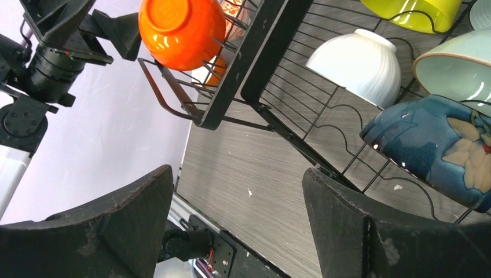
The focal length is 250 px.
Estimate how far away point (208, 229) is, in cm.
60.1
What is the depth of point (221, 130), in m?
0.647
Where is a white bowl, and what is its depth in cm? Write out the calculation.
Position in the image: (353, 60)
Edge pixels: (326, 41), (400, 83)
Apparent size = √((400 − 326)² + (83 − 41)²) = 85 px
True size ≈ 9.6 cm
Distance from the camera = focal length × true size / apparent size = 250 × 9.6 / 85 = 28.2 cm
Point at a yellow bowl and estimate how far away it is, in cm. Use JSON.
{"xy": [413, 20], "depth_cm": 31.8}
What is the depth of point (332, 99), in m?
0.407
